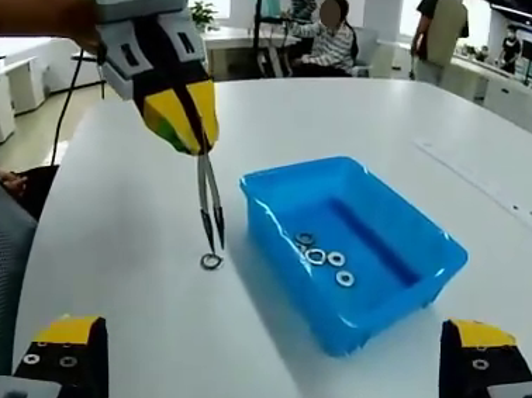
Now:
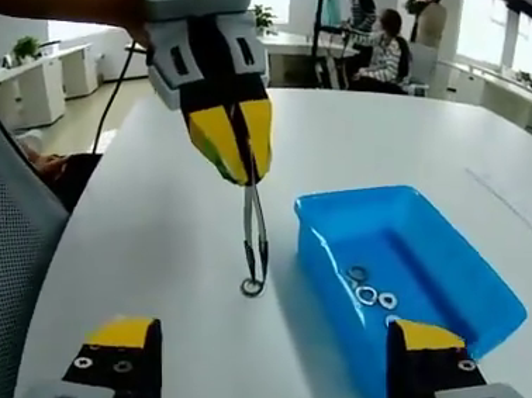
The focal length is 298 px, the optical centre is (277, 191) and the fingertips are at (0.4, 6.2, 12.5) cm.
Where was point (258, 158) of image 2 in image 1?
[207, 129]
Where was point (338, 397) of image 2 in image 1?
[302, 351]
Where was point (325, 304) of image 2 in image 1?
[279, 268]
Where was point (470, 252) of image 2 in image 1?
[410, 210]
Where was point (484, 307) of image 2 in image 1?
[428, 256]
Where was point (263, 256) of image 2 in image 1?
[219, 224]
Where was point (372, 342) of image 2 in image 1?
[325, 296]
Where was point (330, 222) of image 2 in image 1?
[275, 195]
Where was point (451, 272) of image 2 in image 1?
[392, 228]
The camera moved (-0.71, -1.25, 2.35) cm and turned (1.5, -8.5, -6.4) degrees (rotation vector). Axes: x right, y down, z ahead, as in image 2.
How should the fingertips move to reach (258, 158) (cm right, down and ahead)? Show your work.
Same point in image 1: (207, 129)
Lens distortion: too large to triangulate
Estimated depth ≈ 16.7 cm
Right of the camera = (x − centre x) × depth ÷ focal length = (258 − 277) × 16.7 ÷ 298 = -1.1 cm
Down from the camera = (y − centre y) × depth ÷ focal length = (158 − 191) × 16.7 ÷ 298 = -1.8 cm
From the fingertips = (right, down, depth) − fingertips = (-1.1, -1.8, 16.7) − (0.4, 6.2, 12.5) = (-1.5, -8.0, 4.2) cm
Between the fingers? no
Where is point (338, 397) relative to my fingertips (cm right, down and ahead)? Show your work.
Same point in image 1: (302, 351)
Lens distortion: too large to triangulate
Estimated depth ≈ 14.9 cm
Right of the camera ≈ 3.8 cm
Down from the camera ≈ 12.7 cm
From the fingertips = (right, down, depth) − fingertips = (3.8, 12.7, 14.9) − (0.4, 6.2, 12.5) = (3.4, 6.5, 2.4) cm
Between the fingers? no
